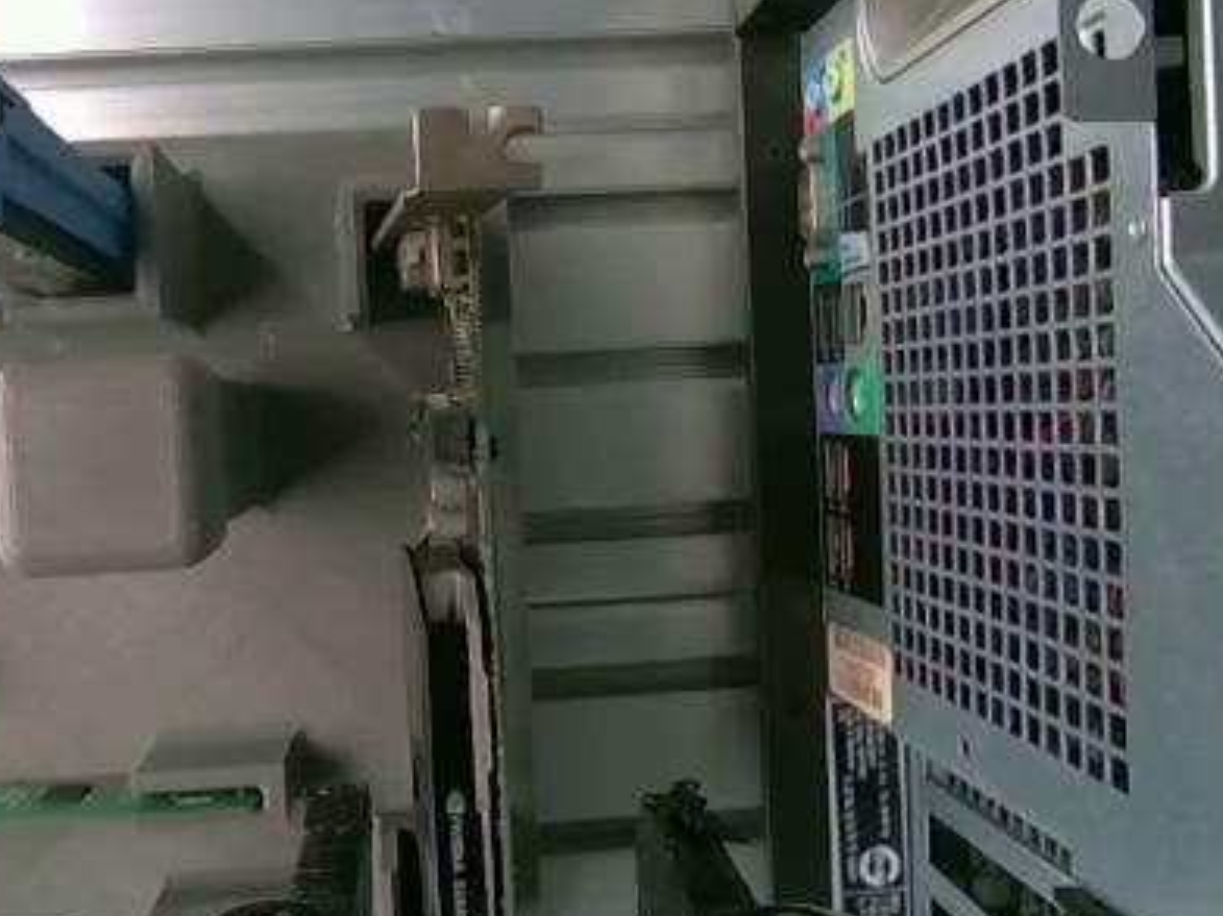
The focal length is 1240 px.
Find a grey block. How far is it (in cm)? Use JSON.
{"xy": [120, 467], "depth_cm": 16.2}
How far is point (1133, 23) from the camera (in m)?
0.156
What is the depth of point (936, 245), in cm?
22.7
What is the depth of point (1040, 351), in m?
0.192
